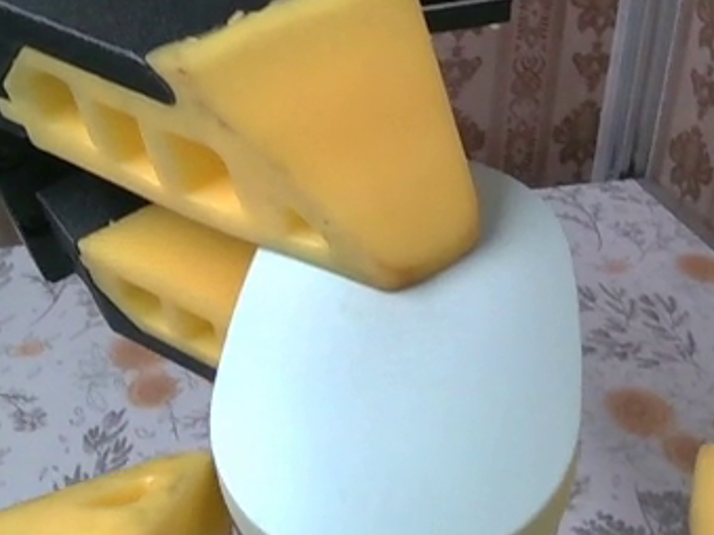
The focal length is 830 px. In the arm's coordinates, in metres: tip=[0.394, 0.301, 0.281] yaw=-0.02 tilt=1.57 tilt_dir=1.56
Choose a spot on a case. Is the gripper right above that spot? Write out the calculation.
Case: pixel (407, 407)
Where the gripper would land: (463, 487)
Error right in the image ≈ -0.007 m
Error up in the image ≈ -0.003 m
Image right, in the arm's axes = (cos(yaw), sin(yaw)) = (cos(-0.02), sin(-0.02)) = (1.000, -0.020)
Image up, in the arm's axes = (-sin(yaw), cos(yaw)) = (0.020, 1.000)
Move = error right * image right + error up * image up = -0.007 * (1.000, -0.020) + (-0.003) * (0.020, 1.000) = (-0.007, -0.003) m
Target = tip + move = (0.394, 0.301) + (-0.007, -0.003) = (0.387, 0.298) m
Length of the move = sqrt((-0.007)^2 + (-0.003)^2) = 0.008 m
Lined up (within 0.02 m)? 0.008 < 0.02, so yes
